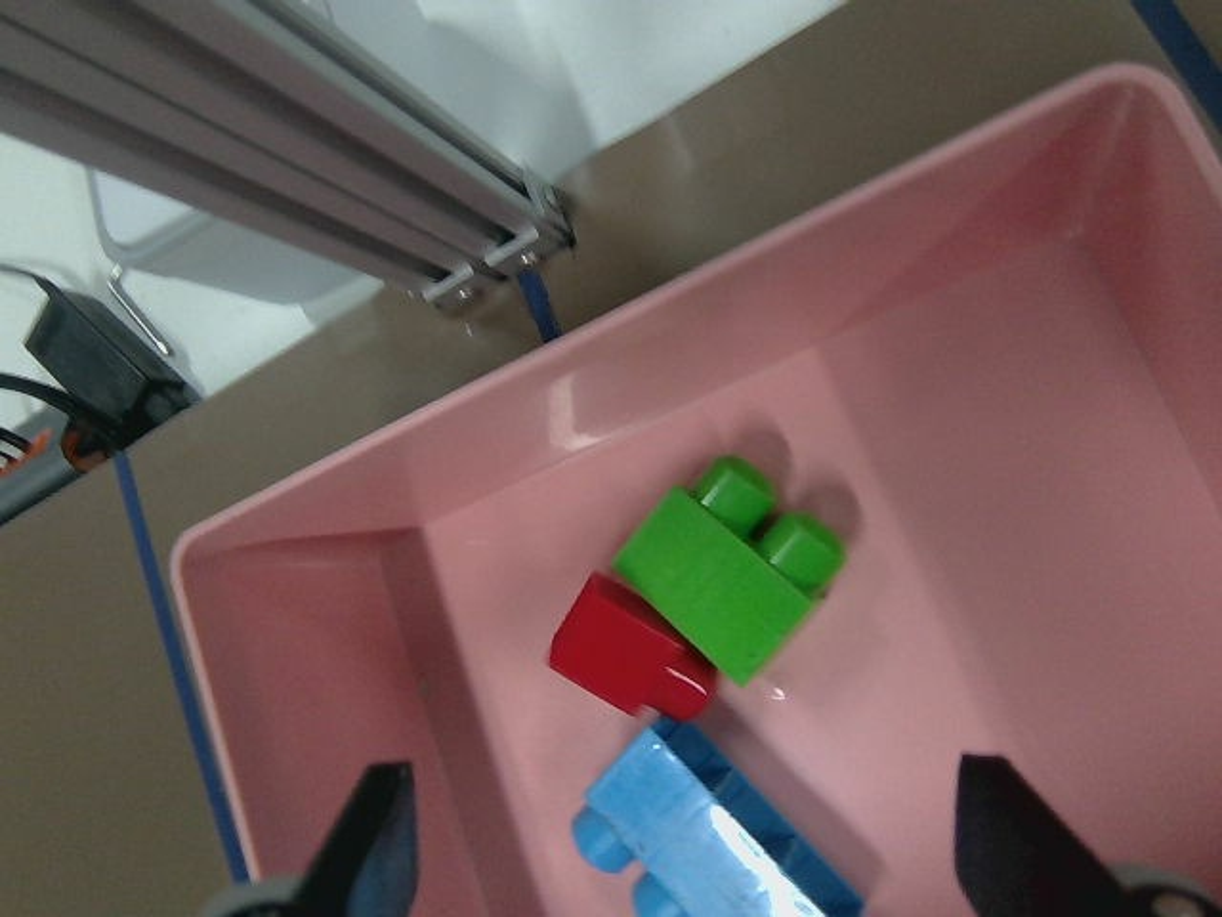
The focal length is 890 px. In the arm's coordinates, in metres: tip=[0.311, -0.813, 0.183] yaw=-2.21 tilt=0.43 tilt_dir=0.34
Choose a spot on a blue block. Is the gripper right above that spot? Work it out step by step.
Blue block: pixel (673, 807)
Going straight down, the gripper lands at: (821, 669)
Gap right in the picture ≈ -0.047 m
Gap up in the picture ≈ -0.044 m
Picture right, in the arm's axes = (cos(yaw), sin(yaw)) = (cos(-2.21), sin(-2.21)) = (-0.597, -0.803)
Picture up, in the arm's axes = (-sin(yaw), cos(yaw)) = (0.803, -0.597)
Move = gap right × picture right + gap up × picture up = -0.047 × (-0.597, -0.803) + (-0.044) × (0.803, -0.597) = (-0.007, 0.064) m
Target = tip + move = (0.311, -0.813) + (-0.007, 0.064) = (0.304, -0.749) m
Length of the move = √((-0.007)² + 0.064²) = 0.064 m
Lined up (within 0.02 m)? 0.064 ≥ 0.02, so no
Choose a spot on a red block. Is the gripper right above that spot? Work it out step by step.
Red block: pixel (617, 648)
Going straight down, the gripper lands at: (821, 669)
Gap right in the picture ≈ -0.066 m
Gap up in the picture ≈ 0.010 m
Picture right, in the arm's axes = (cos(yaw), sin(yaw)) = (cos(-2.21), sin(-2.21)) = (-0.597, -0.803)
Picture up, in the arm's axes = (-sin(yaw), cos(yaw)) = (0.803, -0.597)
Move = gap right × picture right + gap up × picture up = -0.066 × (-0.597, -0.803) + 0.010 × (0.803, -0.597) = (0.047, 0.047) m
Target = tip + move = (0.311, -0.813) + (0.047, 0.047) = (0.358, -0.766) m
Length of the move = √(0.047² + 0.047²) = 0.066 m
Lined up (within 0.02 m)? 0.066 ≥ 0.02, so no
